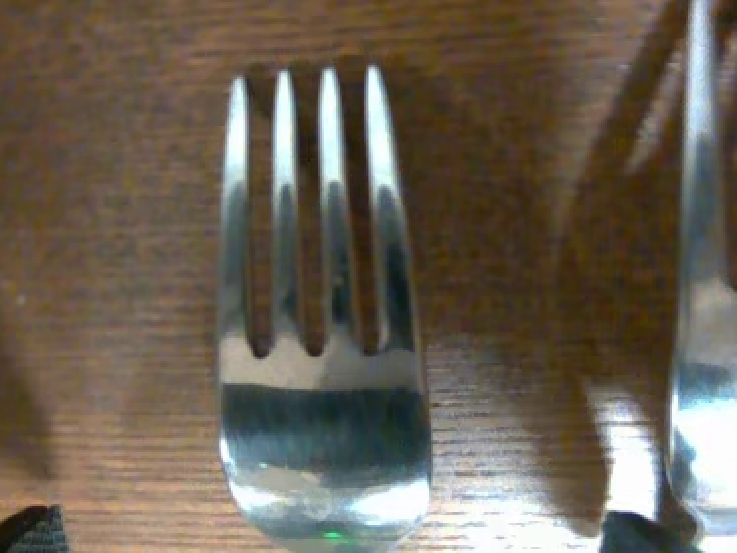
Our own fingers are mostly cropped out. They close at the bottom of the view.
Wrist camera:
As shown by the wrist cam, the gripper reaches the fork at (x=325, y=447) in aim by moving up.
